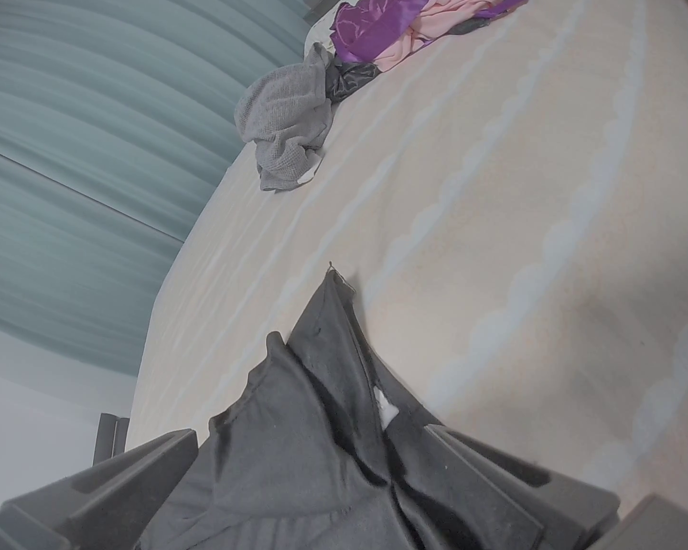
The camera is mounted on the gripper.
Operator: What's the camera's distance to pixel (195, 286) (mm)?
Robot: 506 mm, roughly.
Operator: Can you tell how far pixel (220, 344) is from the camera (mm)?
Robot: It's roughly 283 mm from the lens.
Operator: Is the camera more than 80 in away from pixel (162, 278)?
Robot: no
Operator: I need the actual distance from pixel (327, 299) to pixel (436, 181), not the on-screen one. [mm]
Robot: roughly 110 mm
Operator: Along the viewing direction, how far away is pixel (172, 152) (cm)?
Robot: Looks like 111.3 cm.
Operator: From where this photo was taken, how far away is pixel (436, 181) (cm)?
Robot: Looks like 16.6 cm.
